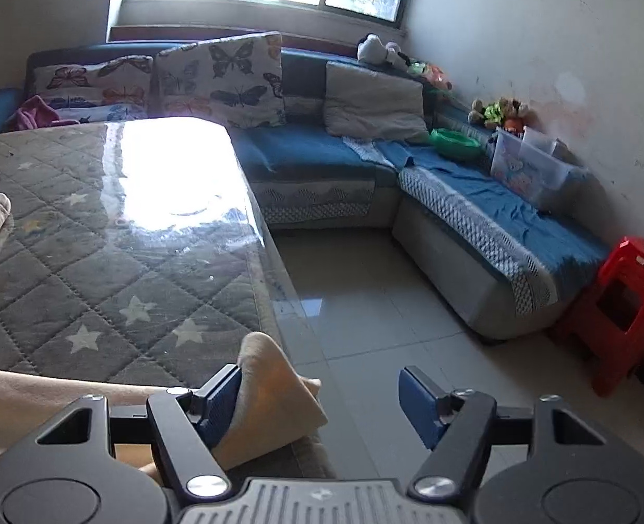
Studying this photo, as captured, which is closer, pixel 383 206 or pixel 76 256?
pixel 76 256

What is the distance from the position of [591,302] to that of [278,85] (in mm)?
1701

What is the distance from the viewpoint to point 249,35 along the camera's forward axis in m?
1.630

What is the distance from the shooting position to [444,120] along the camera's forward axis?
212.5cm

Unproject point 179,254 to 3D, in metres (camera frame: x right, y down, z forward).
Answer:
(-0.106, -0.006, 0.275)

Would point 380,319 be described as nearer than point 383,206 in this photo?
Yes

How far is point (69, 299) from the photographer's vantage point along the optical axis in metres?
0.212

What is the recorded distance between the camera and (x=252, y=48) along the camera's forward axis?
1.651 m

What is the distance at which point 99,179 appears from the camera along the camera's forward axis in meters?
0.355

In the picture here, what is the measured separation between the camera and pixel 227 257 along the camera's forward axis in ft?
0.927

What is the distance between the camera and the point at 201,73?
5.274 feet

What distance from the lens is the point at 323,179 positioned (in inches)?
59.31

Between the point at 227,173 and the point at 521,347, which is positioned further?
the point at 521,347

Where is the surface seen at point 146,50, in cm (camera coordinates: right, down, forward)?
(-85.0, -103.7, 154.3)

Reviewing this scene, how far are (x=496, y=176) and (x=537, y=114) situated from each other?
0.473 meters

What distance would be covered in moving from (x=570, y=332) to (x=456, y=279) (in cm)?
53.7

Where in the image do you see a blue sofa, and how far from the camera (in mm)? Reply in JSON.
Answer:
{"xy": [477, 210], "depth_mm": 1336}

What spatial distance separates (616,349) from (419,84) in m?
1.736
